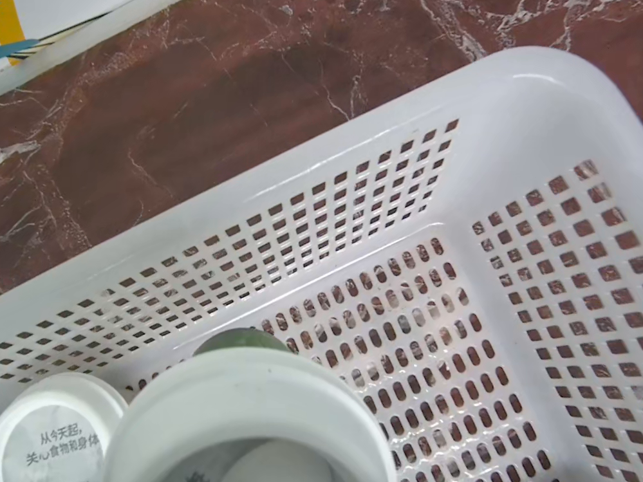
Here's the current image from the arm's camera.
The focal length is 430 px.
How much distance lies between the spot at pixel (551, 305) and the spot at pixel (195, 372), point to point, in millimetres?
207 millimeters

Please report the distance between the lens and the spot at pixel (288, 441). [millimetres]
91 millimeters

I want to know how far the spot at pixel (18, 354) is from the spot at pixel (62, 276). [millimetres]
55 millimeters

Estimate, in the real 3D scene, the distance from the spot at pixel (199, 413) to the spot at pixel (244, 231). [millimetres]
117 millimeters

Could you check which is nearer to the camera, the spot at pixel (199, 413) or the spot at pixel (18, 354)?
the spot at pixel (199, 413)

